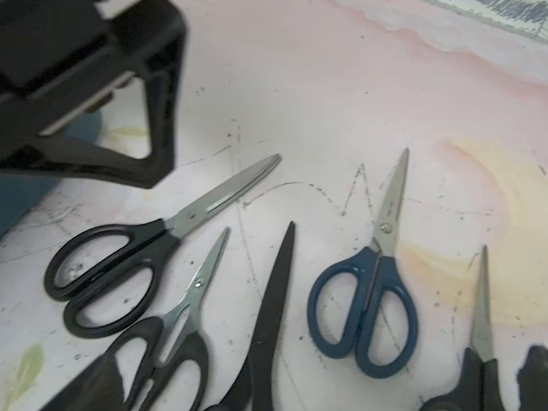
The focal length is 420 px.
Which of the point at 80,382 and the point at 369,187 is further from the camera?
the point at 369,187

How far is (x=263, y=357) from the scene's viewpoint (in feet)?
0.830

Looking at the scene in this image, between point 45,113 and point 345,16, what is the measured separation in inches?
15.46

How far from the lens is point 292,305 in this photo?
10.83 inches

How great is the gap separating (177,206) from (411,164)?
0.610 ft

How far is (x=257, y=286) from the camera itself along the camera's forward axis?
28.1 cm

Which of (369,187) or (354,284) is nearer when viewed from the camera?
(354,284)

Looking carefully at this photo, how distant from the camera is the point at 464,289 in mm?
280

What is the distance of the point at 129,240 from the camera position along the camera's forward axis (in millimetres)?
295

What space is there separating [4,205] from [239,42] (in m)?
0.241

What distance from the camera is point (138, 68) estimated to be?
0.142 m

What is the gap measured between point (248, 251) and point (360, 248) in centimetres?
7.7

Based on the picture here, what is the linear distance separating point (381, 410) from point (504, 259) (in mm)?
132

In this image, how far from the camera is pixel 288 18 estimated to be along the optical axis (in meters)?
0.436

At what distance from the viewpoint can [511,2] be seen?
44.8 cm

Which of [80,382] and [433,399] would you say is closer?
[80,382]

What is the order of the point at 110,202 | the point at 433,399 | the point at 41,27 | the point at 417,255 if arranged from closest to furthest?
the point at 41,27 < the point at 433,399 < the point at 417,255 < the point at 110,202

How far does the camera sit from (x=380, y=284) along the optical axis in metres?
0.270

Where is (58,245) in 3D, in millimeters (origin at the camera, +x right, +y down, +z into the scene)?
(-139, 22, 296)

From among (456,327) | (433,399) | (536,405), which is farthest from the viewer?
(456,327)

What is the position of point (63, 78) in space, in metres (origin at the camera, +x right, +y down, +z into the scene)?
(-0.058, -0.033, 0.118)

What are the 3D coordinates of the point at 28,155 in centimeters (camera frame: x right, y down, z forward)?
(-7.3, -1.5, 13.3)

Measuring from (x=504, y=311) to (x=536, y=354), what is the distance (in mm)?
209
